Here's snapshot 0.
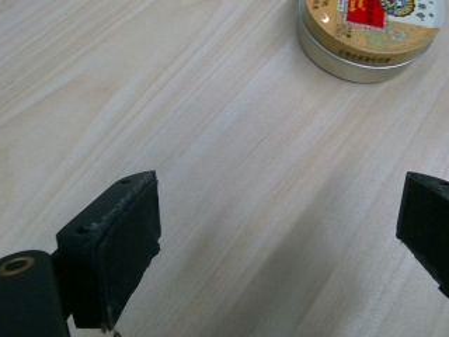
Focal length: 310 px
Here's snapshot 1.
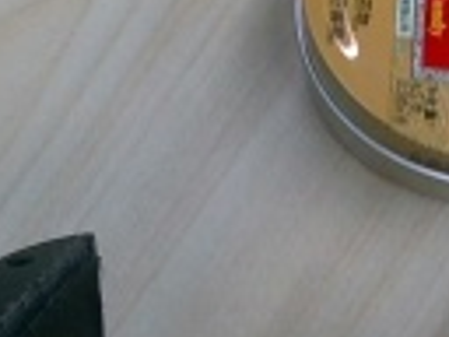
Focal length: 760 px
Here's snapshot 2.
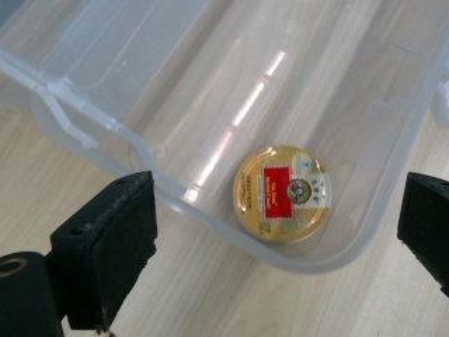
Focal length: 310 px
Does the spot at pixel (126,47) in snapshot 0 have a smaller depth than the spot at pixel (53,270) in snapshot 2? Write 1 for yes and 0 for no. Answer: 0
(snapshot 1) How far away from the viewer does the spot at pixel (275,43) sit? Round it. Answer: ~16 centimetres
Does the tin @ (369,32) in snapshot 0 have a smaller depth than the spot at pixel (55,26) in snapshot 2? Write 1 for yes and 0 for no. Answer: 1
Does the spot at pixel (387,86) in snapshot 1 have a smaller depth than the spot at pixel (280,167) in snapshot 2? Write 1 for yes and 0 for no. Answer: 1
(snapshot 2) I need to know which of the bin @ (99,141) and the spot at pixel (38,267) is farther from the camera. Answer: The bin @ (99,141)
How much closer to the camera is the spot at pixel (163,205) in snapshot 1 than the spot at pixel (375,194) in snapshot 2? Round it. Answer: 8 centimetres
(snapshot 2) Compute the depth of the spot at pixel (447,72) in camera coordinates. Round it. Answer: ~15 centimetres
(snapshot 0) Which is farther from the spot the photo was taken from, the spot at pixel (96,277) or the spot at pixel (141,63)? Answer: The spot at pixel (141,63)
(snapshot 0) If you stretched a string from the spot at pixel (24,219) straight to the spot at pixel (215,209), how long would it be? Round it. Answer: ~8 centimetres
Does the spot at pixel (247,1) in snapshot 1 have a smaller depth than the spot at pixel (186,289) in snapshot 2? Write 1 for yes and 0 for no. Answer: 1
